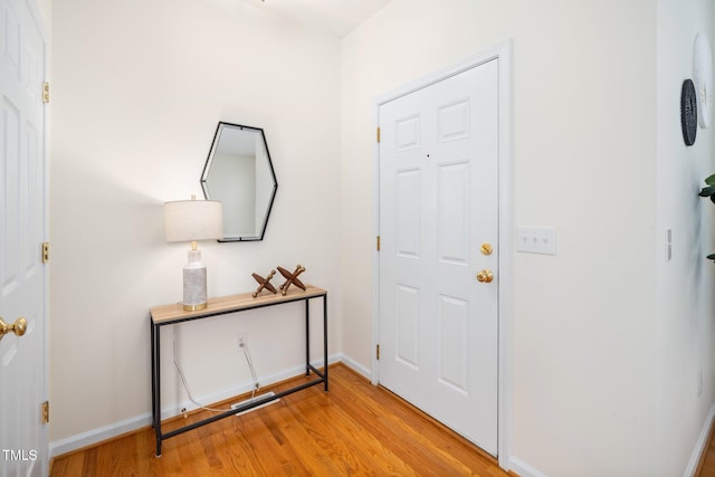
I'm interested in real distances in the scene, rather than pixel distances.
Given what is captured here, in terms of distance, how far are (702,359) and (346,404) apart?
6.60ft

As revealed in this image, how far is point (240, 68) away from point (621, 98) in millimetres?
2160

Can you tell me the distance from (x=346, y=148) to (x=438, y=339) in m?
1.62

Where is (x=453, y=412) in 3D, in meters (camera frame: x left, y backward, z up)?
(-0.55, -1.98, -1.00)

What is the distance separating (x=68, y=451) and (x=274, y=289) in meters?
1.33

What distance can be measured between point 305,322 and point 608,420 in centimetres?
193

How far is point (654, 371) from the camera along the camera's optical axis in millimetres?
1253

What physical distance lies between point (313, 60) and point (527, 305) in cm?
231

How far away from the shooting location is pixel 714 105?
6.78 feet

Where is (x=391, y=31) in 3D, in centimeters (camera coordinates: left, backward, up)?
(-23, -234, 141)

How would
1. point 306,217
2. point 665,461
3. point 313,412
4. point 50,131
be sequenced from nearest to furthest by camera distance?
point 665,461, point 50,131, point 313,412, point 306,217

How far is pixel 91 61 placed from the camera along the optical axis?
182 centimetres

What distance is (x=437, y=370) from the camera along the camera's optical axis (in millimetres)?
2070

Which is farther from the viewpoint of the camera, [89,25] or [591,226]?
[89,25]

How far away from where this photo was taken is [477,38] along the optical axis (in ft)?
5.88

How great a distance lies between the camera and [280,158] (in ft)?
8.32

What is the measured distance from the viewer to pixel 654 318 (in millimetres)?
1246

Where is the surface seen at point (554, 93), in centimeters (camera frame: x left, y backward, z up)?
(-86, -149, 63)

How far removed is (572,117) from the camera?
4.71ft

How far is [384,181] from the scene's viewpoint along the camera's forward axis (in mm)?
2414

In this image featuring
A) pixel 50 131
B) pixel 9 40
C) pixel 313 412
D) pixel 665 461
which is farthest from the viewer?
pixel 313 412

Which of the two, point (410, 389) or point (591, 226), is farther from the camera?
point (410, 389)

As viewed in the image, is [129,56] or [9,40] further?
[129,56]
